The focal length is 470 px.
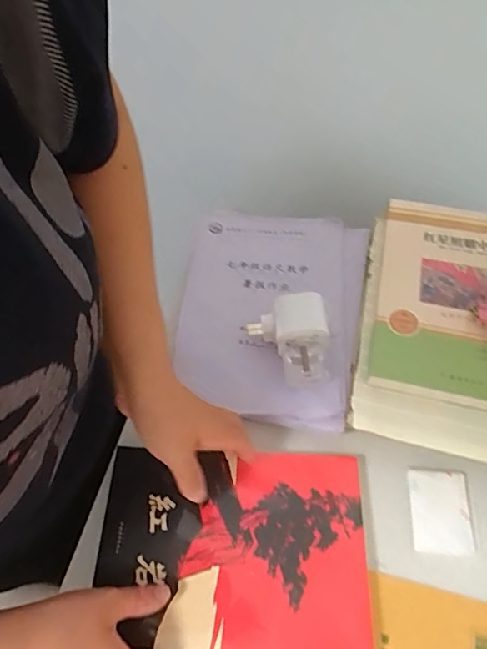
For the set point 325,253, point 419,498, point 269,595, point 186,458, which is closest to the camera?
point 186,458

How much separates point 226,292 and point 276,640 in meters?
0.34

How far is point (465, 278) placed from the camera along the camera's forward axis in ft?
1.57

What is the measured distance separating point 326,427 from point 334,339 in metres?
0.10

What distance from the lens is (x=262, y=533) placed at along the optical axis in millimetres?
413

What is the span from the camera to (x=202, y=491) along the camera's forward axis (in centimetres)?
36.4

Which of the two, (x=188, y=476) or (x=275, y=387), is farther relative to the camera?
(x=275, y=387)

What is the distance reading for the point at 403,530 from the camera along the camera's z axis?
43.6cm

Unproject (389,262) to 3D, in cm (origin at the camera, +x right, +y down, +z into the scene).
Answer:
(15.5, -6.6, 50.1)

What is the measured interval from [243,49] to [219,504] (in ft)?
1.26

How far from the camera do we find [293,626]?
377mm

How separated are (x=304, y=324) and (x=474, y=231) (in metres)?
0.22

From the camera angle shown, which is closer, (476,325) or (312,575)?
(312,575)

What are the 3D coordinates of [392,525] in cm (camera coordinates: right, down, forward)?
(13.9, 18.7, 44.0)

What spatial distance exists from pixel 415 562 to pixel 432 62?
0.45 meters

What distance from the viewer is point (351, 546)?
1.341 ft

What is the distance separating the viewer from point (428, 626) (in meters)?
0.40

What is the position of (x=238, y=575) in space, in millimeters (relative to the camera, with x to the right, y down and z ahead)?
(-4, 211, 398)

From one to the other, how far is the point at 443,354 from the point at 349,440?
0.13 m

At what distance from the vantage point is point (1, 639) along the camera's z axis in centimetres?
29.4

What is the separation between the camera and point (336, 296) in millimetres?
544

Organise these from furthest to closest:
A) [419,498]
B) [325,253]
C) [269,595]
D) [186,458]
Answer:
[325,253] → [419,498] → [269,595] → [186,458]

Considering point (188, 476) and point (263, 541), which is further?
point (263, 541)
